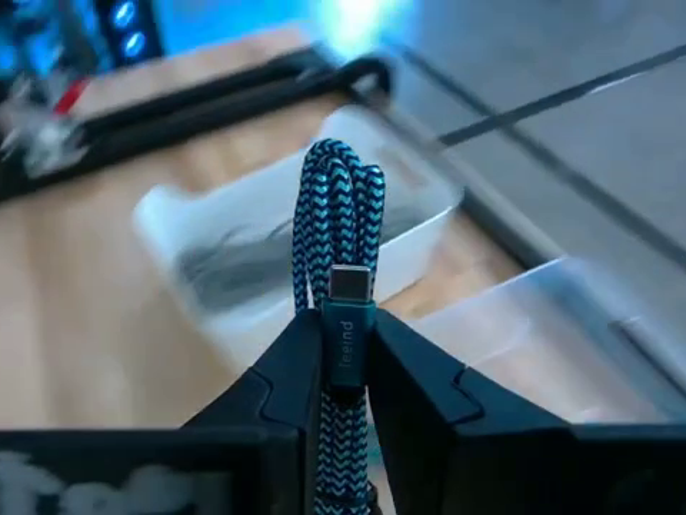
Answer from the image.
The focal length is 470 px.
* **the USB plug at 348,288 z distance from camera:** 4 inches
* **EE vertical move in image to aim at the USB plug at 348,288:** Up
